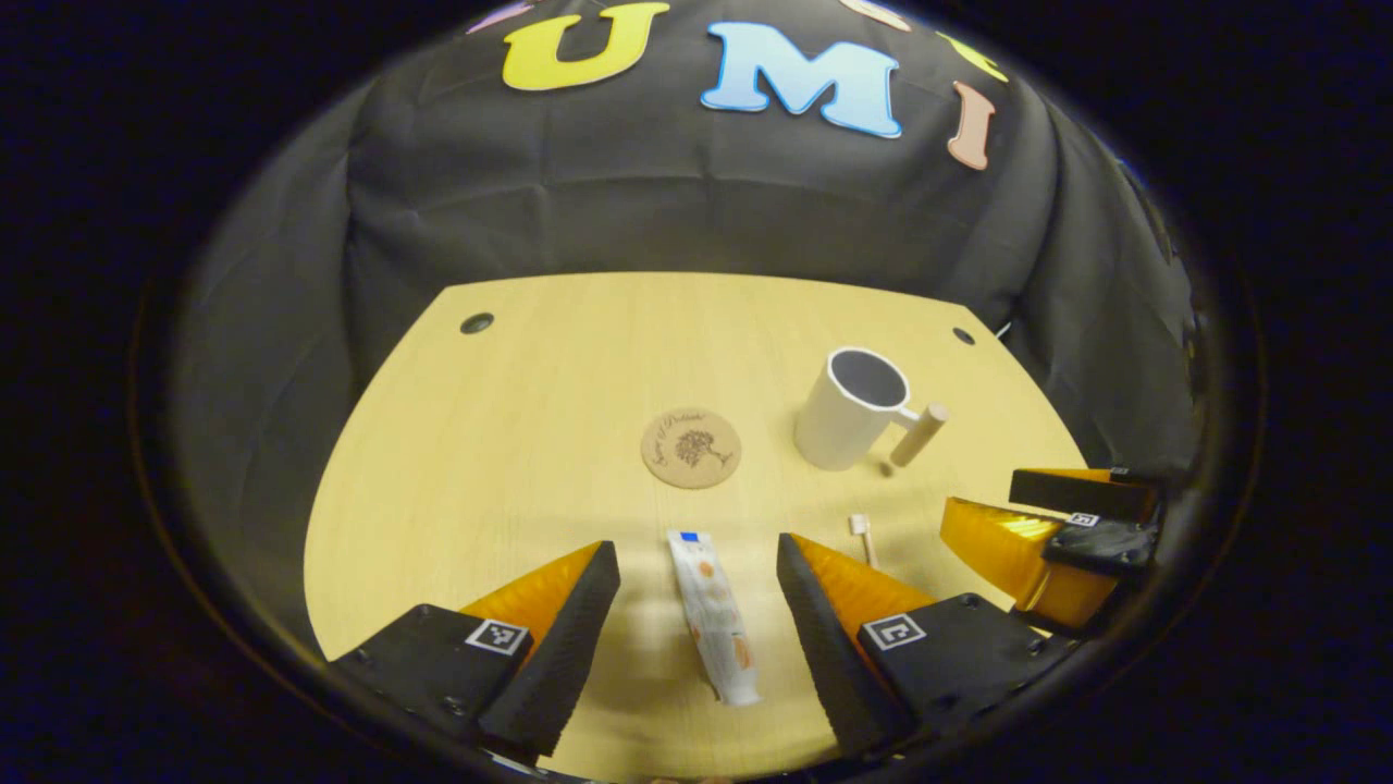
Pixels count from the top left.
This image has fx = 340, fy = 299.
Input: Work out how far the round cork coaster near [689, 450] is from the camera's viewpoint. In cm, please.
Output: 33.8 centimetres
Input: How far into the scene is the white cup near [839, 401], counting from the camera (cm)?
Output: 27.0 centimetres
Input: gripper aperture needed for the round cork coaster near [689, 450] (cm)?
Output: 10.0 centimetres
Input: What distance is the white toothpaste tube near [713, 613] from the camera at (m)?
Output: 0.213 metres
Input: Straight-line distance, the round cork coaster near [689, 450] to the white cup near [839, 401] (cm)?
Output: 15.4 centimetres
